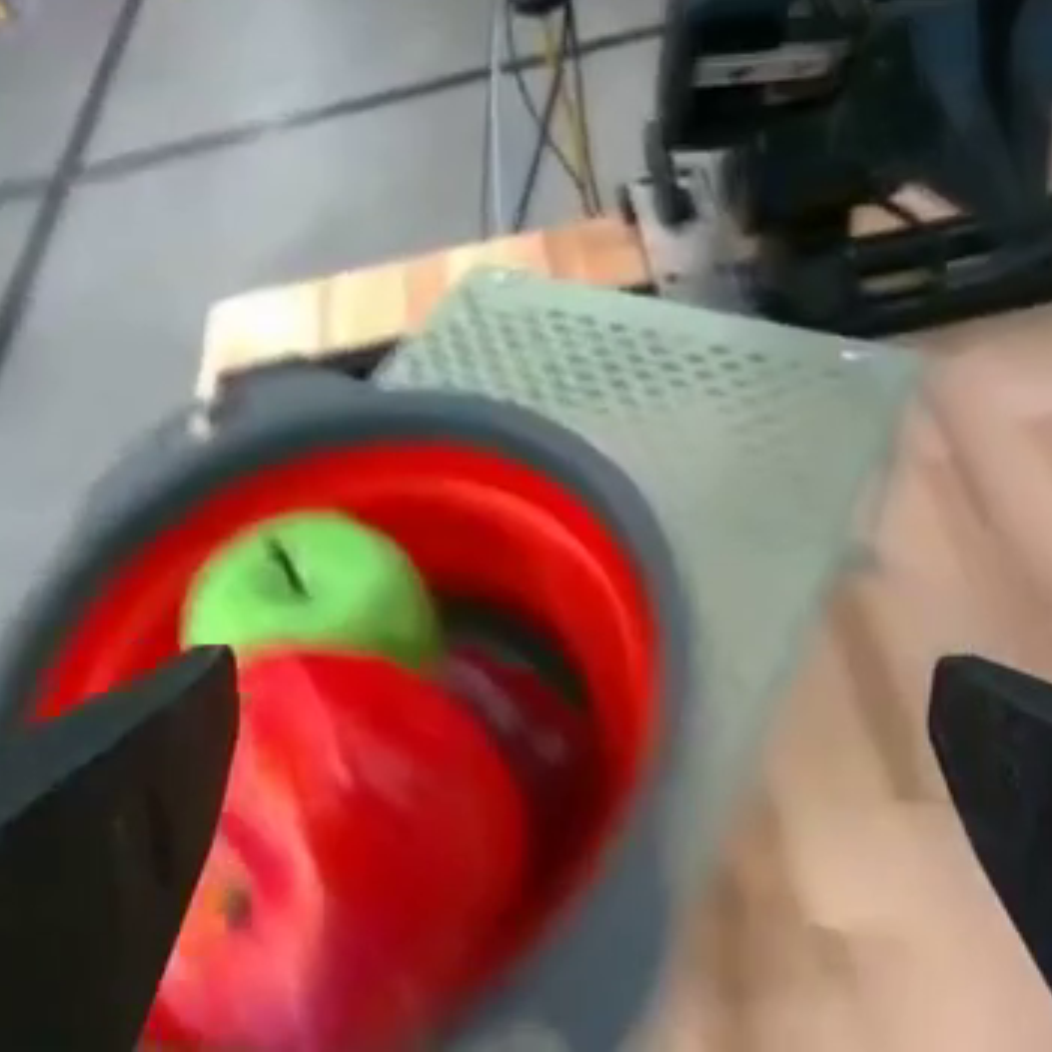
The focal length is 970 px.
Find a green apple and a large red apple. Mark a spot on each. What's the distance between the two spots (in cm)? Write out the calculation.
Green apple: pixel (307, 582), depth ~ 28.1 cm
Large red apple: pixel (361, 876), depth ~ 19.9 cm
Offset in the image plane ~ 6.1 cm
Depth offset = 28.1 - 19.9 = 8.2 cm
Total distance = sqrt(offset in the image plane**2 + depth offset**2) = sqrt(6.1**2 + 8.2**2) = 10.2 cm
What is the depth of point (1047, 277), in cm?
55.6
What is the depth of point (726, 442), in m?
0.37
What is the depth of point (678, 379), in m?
0.40
